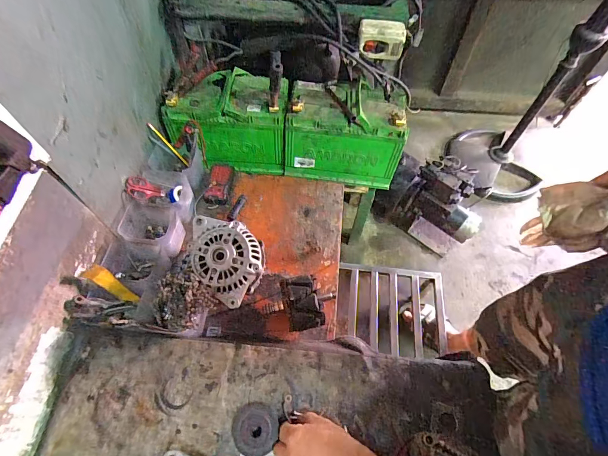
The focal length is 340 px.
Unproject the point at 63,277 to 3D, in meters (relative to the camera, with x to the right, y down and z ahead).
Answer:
(-0.412, 0.085, 0.578)

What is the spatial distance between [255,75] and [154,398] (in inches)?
30.69

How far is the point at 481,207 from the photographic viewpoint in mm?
1362

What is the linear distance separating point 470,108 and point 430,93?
0.778 feet

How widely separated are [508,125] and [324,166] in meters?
1.305

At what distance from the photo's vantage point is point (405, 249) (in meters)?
1.305

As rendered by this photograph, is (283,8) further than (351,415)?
Yes

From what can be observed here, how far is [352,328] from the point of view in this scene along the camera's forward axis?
1.169 metres

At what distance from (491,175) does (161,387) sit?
4.666 feet

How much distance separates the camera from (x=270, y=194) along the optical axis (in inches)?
33.96

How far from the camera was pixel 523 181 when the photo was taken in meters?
1.479

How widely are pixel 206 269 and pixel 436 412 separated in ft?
1.526

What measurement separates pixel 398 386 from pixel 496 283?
87.4cm

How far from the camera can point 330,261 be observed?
0.768 metres

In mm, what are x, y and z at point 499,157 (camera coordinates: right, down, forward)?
(860, -310, 1488)

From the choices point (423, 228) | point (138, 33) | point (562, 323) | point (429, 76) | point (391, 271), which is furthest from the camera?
point (429, 76)

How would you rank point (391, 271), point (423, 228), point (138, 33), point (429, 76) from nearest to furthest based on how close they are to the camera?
point (138, 33) → point (391, 271) → point (423, 228) → point (429, 76)

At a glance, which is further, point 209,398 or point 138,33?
point 138,33

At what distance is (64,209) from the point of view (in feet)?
1.883

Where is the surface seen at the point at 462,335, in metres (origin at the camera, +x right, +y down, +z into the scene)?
(0.476, 0.324, 1.013)

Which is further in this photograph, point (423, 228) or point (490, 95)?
point (490, 95)

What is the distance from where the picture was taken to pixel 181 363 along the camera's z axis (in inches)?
23.02

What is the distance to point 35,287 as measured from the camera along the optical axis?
20.60 inches
